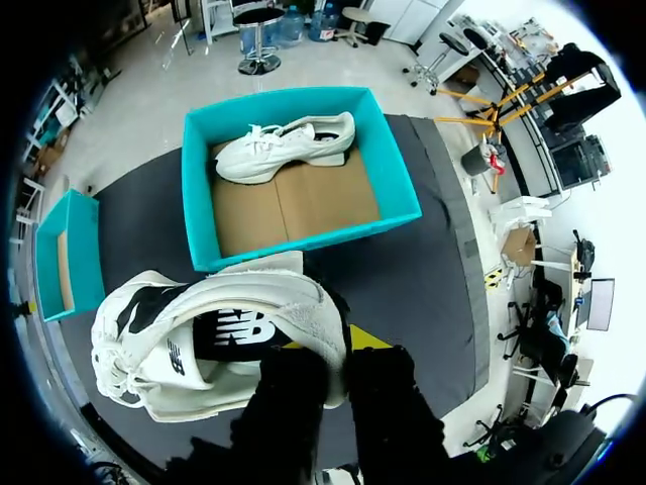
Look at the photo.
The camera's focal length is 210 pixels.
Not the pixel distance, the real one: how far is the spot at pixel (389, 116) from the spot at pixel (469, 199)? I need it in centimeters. Close to 143.5 centimeters.
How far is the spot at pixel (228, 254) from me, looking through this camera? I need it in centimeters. Somewhere near 38.4 centimeters.
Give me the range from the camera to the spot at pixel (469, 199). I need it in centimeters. 155.6 centimeters or so.
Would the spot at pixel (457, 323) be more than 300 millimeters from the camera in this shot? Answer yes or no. yes
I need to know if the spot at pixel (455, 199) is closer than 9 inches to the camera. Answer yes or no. no
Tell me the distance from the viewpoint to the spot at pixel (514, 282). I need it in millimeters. Its depth is about 1657 millimeters.
